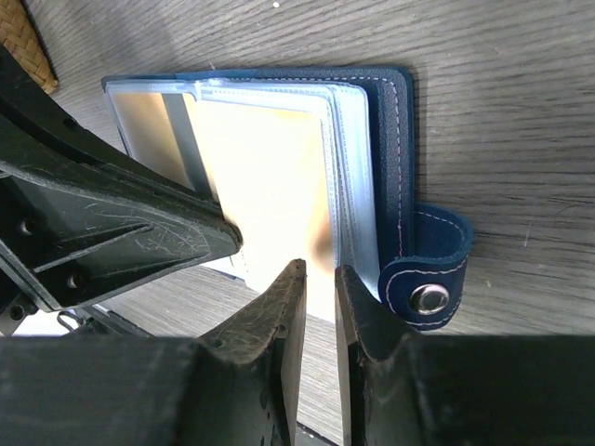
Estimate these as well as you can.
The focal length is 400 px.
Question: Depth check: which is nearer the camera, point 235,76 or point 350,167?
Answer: point 350,167

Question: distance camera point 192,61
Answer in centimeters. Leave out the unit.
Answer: 17.4

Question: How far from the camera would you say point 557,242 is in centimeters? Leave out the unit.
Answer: 9.9

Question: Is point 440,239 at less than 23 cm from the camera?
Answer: Yes.

